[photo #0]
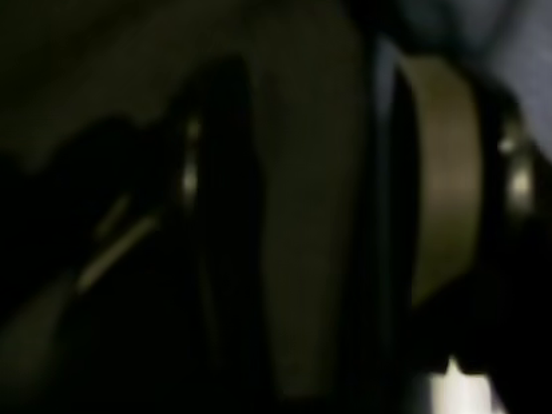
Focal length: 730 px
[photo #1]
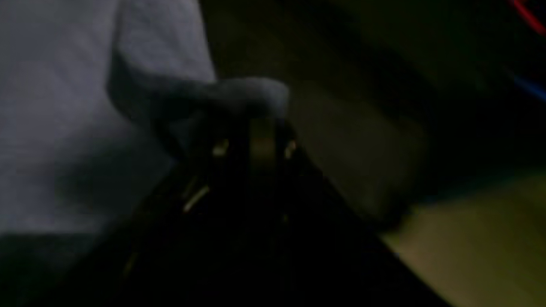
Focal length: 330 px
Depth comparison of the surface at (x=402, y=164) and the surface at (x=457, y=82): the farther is the surface at (x=457, y=82).
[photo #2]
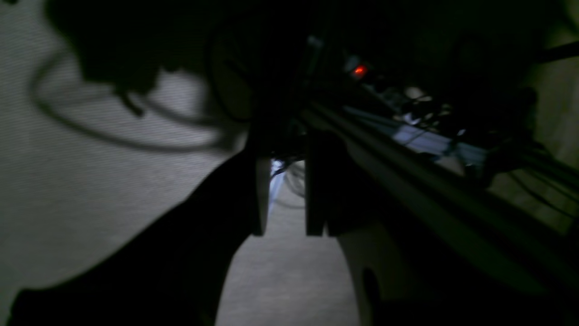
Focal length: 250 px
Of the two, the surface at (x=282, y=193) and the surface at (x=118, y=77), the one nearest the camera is the surface at (x=118, y=77).
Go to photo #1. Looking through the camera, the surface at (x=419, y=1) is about 314 millimetres away.
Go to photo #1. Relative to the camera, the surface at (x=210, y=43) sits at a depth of 224 millimetres.
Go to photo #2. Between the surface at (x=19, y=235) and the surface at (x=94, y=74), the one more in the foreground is the surface at (x=94, y=74).
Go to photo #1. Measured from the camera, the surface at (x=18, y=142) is 149 millimetres away.
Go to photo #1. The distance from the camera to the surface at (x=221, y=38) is 229 millimetres.
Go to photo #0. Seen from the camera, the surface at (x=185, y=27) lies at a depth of 198 millimetres.
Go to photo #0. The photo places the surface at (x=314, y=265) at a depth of 184 millimetres.
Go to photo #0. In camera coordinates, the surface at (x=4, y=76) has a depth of 195 millimetres.
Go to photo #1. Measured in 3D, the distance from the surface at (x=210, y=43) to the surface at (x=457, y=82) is 215 millimetres.
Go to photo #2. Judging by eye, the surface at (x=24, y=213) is 538 millimetres from the camera.
